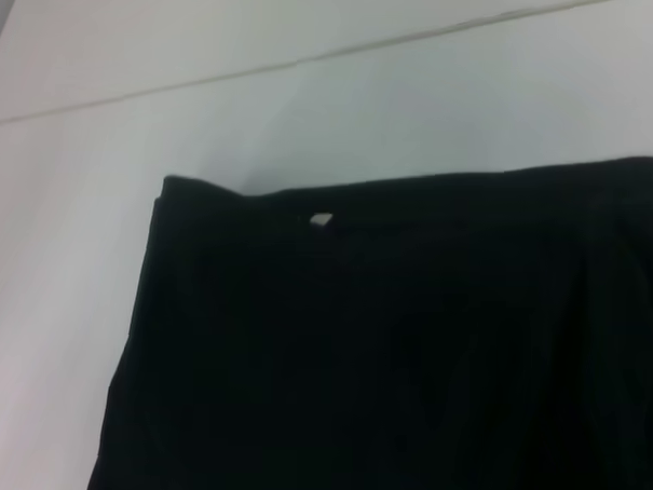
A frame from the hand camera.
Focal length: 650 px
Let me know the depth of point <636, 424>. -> ~22.7 cm
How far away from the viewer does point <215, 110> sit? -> ~45.0 cm
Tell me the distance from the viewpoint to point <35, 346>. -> ~47.0 cm
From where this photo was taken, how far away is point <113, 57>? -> ~56.2 cm
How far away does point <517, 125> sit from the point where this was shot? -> ~30.7 cm
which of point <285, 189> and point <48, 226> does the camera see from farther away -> point <48, 226>
